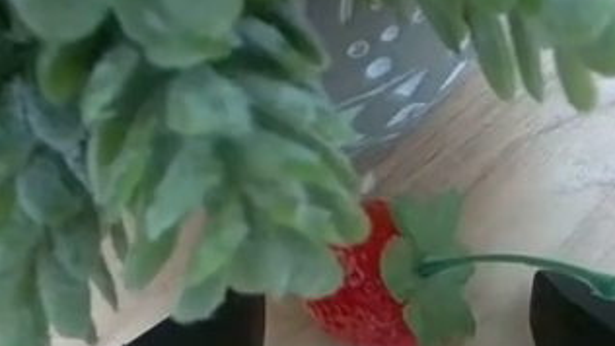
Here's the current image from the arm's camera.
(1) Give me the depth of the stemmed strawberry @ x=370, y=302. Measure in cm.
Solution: About 10.8cm.
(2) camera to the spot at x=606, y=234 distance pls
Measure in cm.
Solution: About 11.2cm.
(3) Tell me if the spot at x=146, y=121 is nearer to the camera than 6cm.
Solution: Yep.
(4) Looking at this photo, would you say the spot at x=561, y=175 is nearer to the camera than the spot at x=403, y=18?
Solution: Nope.
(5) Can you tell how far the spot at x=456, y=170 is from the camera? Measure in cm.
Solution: About 12.1cm.
